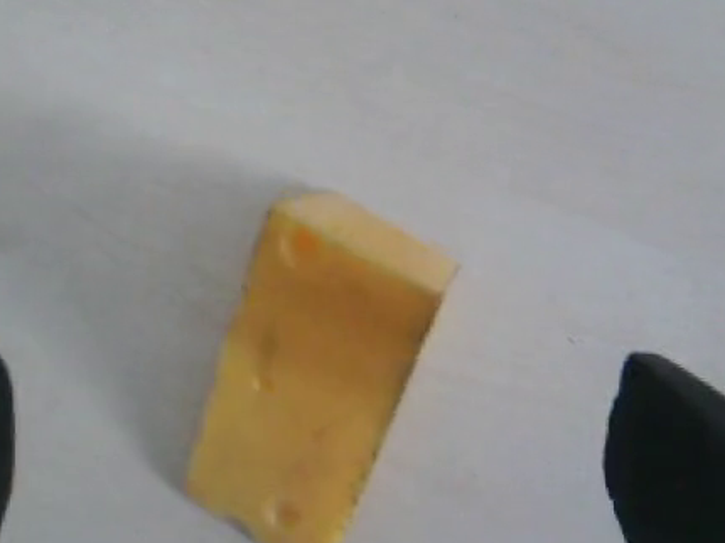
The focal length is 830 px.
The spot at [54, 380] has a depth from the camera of 18.0 cm.
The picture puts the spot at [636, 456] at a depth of 11.6 cm.
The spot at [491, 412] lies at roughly 17.7 cm from the camera.
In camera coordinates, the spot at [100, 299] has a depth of 18.3 cm.
